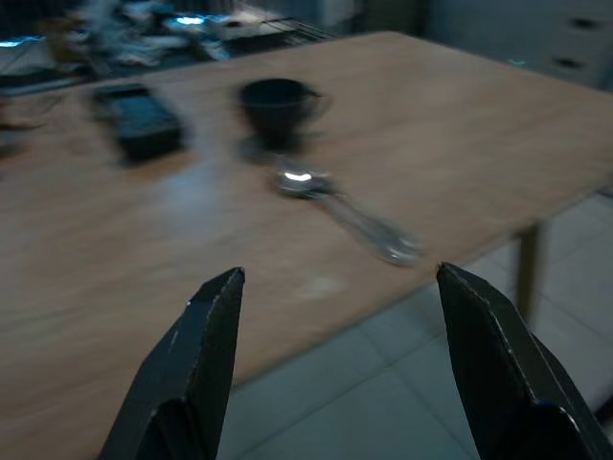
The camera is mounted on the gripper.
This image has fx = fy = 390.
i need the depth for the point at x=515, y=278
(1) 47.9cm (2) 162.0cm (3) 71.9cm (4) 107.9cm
(3) 71.9cm
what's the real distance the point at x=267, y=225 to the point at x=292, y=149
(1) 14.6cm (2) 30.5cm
(1) 14.6cm
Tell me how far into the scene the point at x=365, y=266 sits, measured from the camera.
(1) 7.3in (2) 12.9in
(2) 12.9in
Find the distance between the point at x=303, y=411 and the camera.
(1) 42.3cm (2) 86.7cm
(2) 86.7cm
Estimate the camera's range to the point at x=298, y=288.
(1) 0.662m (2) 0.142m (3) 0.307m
(3) 0.307m
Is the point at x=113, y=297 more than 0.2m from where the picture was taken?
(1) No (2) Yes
(2) Yes
